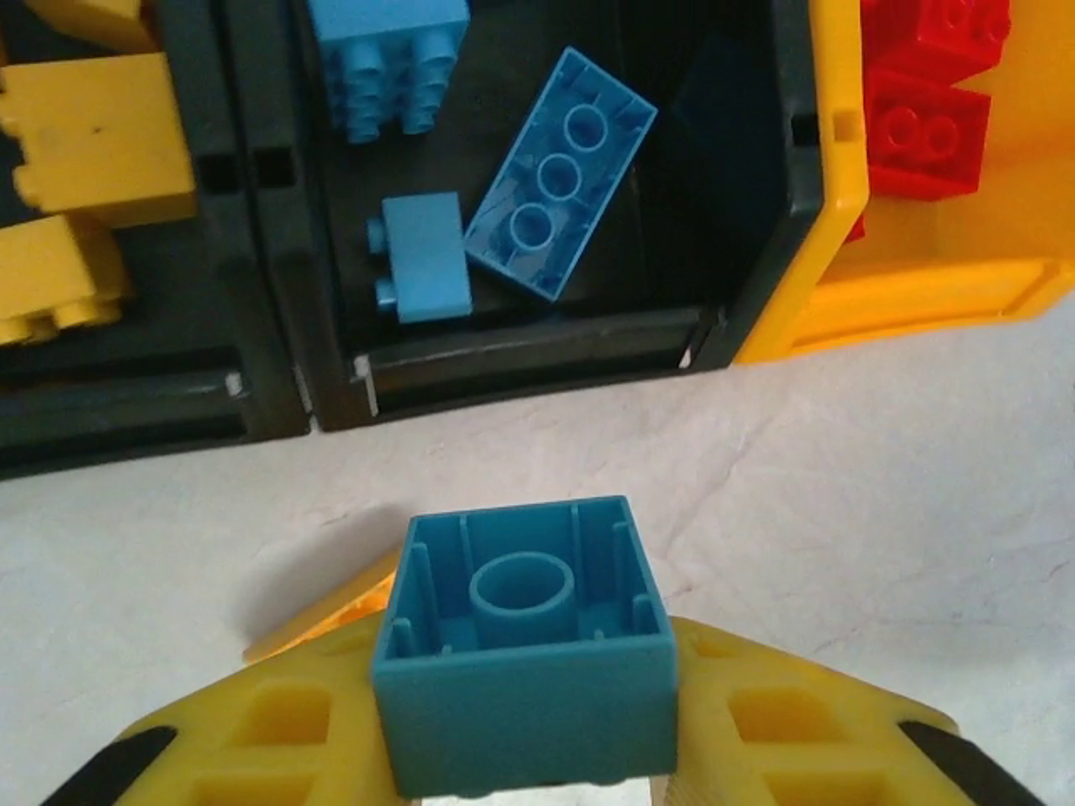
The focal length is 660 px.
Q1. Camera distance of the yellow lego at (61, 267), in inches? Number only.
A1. 6.0

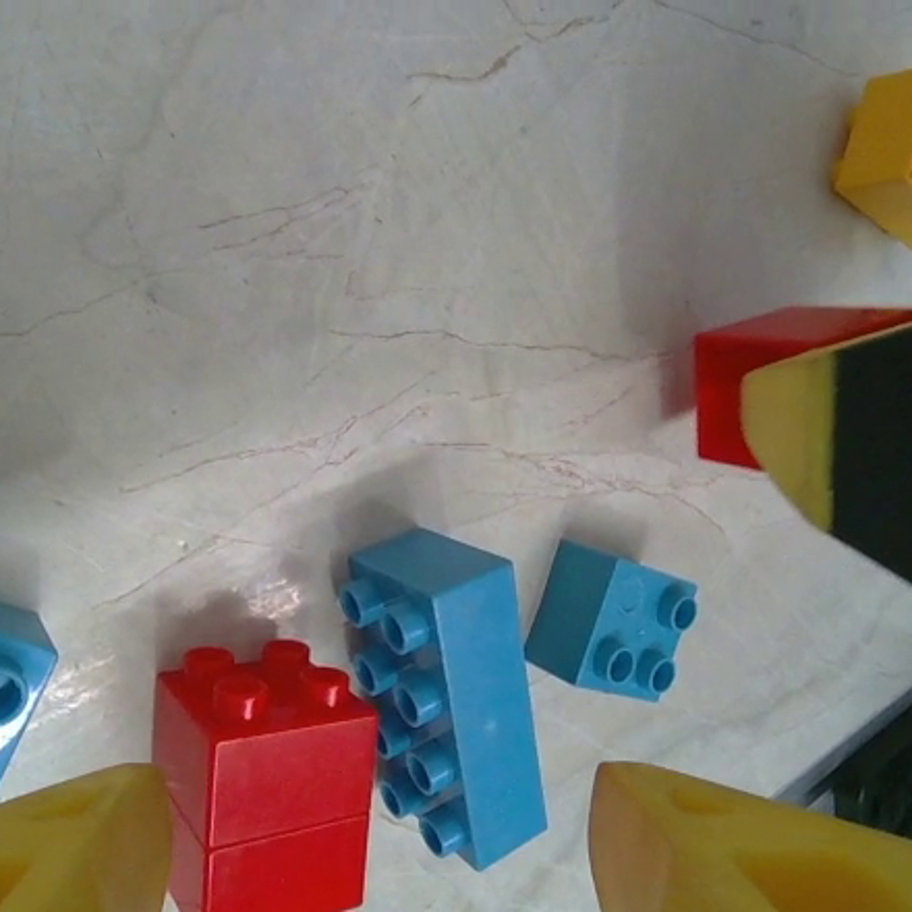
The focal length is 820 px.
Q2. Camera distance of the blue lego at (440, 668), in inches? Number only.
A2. 6.0

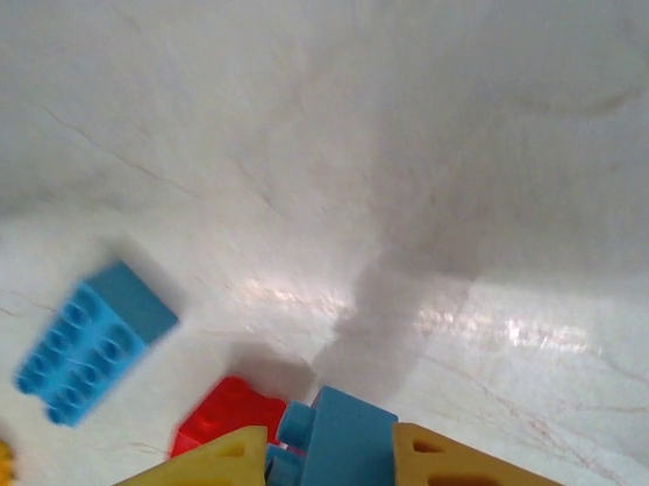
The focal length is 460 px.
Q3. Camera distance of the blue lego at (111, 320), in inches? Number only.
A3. 5.9

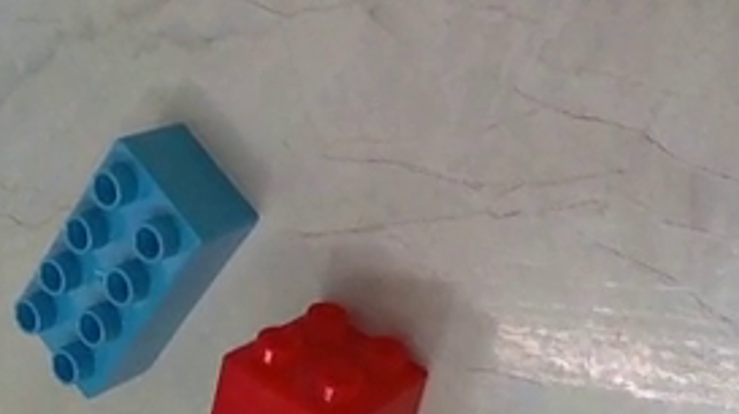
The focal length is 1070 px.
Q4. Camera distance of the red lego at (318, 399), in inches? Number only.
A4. 8.3

